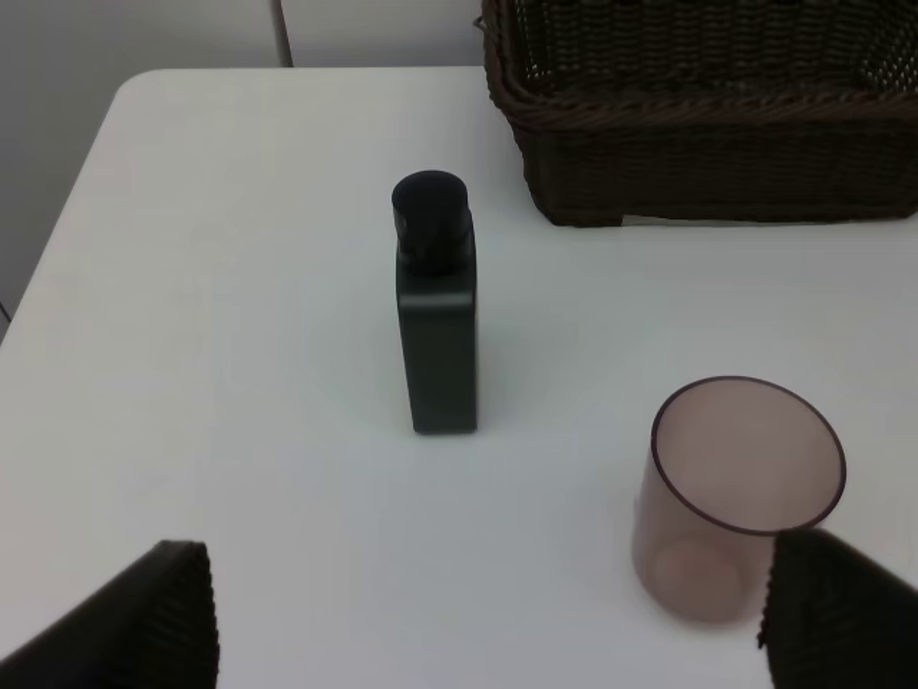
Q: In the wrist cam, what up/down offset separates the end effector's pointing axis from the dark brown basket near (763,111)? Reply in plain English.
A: I'd say 0.5 inches up.
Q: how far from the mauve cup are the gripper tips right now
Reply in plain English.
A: Approximately 9.9 inches.
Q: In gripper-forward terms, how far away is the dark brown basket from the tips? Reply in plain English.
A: Still 13.8 inches.
